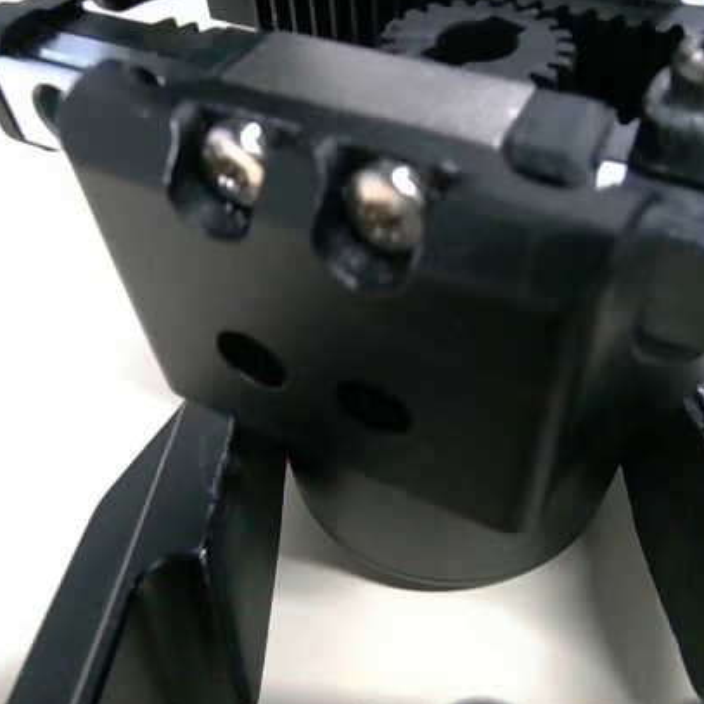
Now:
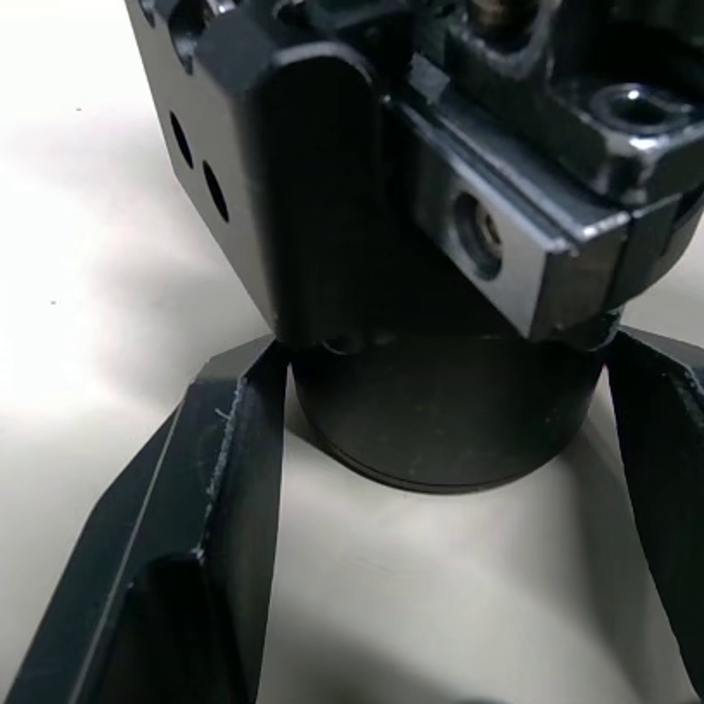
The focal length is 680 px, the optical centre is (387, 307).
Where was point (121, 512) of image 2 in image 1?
on the gripper
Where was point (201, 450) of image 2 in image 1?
on the gripper
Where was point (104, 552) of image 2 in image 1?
on the gripper
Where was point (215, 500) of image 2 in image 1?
on the gripper
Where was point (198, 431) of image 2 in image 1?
on the gripper
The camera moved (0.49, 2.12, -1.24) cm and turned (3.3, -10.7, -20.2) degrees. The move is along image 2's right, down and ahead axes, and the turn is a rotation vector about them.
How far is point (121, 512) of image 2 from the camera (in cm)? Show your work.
Match in image 1: it moves with the camera, so can't triangulate
Estimated depth ≈ 6.1 cm
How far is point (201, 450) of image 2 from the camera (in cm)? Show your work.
Match in image 1: it moves with the camera, so can't triangulate
Estimated depth ≈ 6.5 cm
